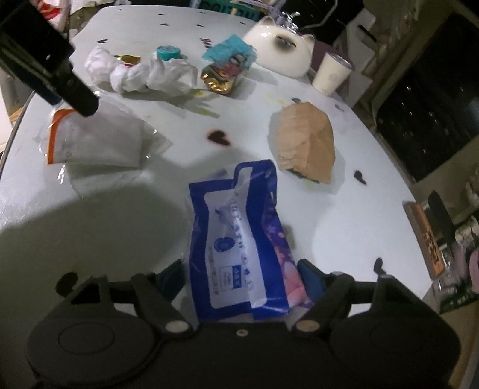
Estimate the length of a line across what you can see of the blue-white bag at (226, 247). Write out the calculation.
Actual span ≈ 5.8 cm
Endpoints: (189, 257), (283, 233)
Apparent span = √((283 − 189)² + (257 − 233)²) = 97 px
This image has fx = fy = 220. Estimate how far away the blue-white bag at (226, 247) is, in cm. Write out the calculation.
Depth = focal length × actual span / apparent span = 220 × 5.8 / 97 = 13.2 cm
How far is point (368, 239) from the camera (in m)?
0.269
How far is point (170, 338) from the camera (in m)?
0.050
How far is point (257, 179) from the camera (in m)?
0.139
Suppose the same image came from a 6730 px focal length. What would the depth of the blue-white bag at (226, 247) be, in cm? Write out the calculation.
Depth = focal length × actual span / apparent span = 6730 × 5.8 / 97 = 402.4 cm
